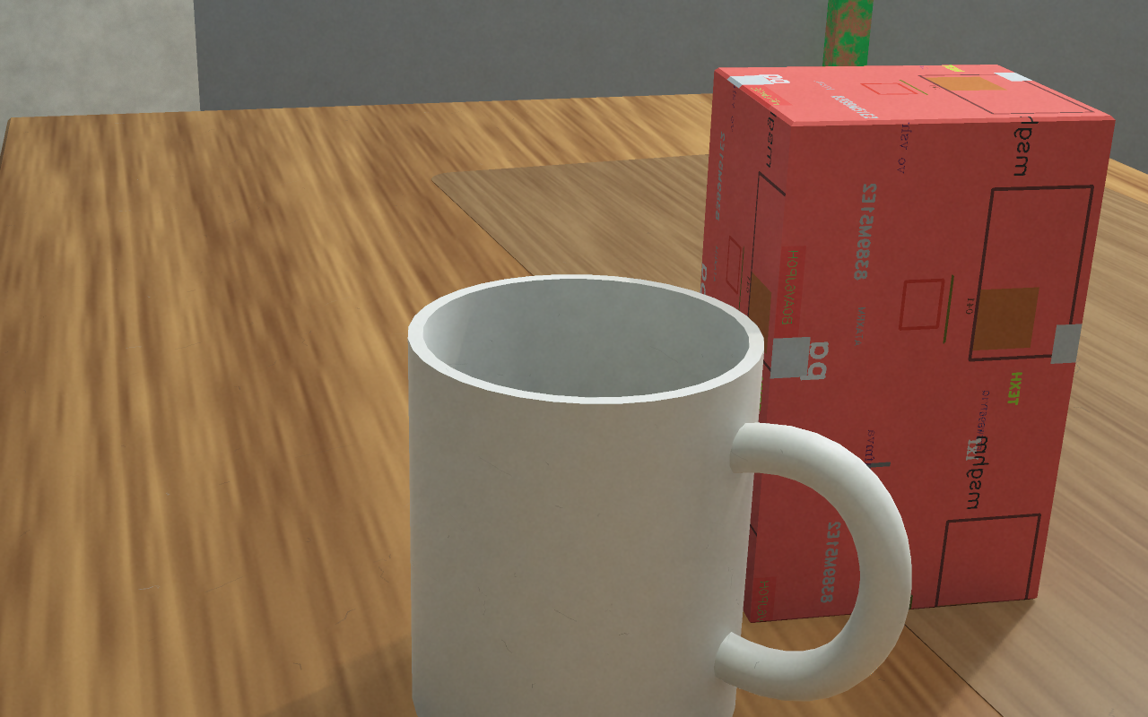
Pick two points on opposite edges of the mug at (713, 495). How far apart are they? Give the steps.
Real size ~ 9.5 cm
Edges: (410, 495), (890, 495)
Size in pixels = 890 - 410 = 480 px
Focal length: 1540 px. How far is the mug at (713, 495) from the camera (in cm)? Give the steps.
Distance from the camera = focal length * real size / size in pixels = 1540 * 9.5 / 480 = 30.5 cm
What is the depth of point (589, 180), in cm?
73.4
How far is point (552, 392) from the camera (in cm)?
35.2
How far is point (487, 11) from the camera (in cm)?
390.6
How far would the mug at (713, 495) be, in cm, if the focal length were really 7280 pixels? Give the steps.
Distance from the camera = focal length * real size / size in pixels = 7280 * 9.5 / 480 = 144.1 cm
